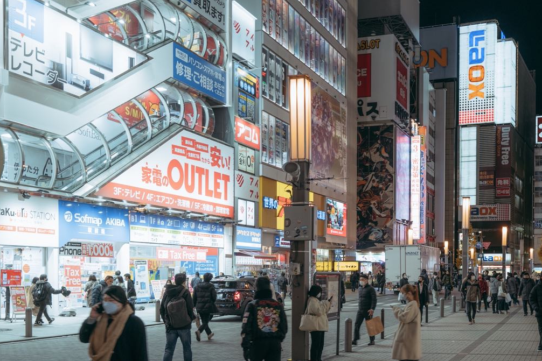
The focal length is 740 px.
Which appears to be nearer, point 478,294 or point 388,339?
point 388,339

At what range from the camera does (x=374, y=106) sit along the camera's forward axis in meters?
76.2

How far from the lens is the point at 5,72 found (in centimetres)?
2588

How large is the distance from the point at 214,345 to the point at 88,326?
11.2 meters

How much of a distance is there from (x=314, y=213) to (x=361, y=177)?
212 feet

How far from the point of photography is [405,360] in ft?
38.8

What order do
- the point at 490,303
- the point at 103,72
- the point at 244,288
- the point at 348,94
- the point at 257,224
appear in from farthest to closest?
1. the point at 348,94
2. the point at 257,224
3. the point at 490,303
4. the point at 103,72
5. the point at 244,288

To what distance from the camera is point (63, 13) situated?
28.9 metres

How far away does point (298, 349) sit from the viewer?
1358 cm

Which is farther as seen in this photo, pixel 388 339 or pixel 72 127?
pixel 72 127

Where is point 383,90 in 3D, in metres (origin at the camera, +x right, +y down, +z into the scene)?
(11.63, -9.32, 75.90)

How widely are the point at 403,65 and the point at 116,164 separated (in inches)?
2064

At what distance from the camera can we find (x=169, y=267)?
3726cm

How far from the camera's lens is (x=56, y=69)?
93.4 feet

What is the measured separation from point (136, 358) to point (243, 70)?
38.5 meters

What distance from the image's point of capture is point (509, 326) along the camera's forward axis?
24.0m

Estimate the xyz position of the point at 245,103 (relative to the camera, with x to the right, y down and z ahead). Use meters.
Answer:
(-1.49, -4.62, 44.59)

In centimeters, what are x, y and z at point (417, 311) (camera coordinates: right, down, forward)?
(240, 216, 1195)

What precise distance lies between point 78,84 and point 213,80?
11292 millimetres

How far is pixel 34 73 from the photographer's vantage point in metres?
27.2

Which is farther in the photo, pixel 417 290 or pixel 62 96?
pixel 62 96

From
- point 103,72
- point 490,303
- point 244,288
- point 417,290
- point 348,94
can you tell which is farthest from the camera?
point 348,94

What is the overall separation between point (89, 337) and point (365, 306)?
11012mm
